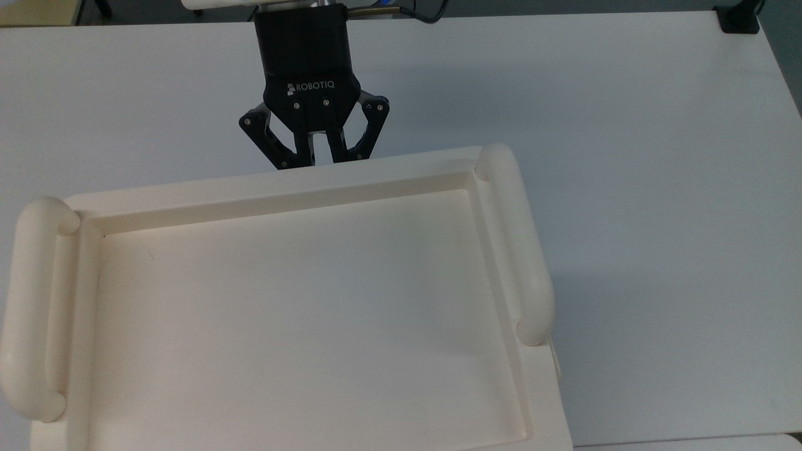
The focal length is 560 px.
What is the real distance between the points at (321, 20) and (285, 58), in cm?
4.1
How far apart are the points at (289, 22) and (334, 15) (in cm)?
3.7
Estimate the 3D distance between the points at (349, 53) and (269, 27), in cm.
6.9
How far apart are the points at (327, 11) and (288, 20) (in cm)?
3.1
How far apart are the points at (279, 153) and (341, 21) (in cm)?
12.6
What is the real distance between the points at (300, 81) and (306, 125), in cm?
3.8
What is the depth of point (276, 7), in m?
0.436
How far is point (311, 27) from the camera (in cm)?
43.4
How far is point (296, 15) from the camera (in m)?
0.429
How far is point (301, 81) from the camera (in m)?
0.474
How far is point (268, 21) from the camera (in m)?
0.436
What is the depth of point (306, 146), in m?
0.491
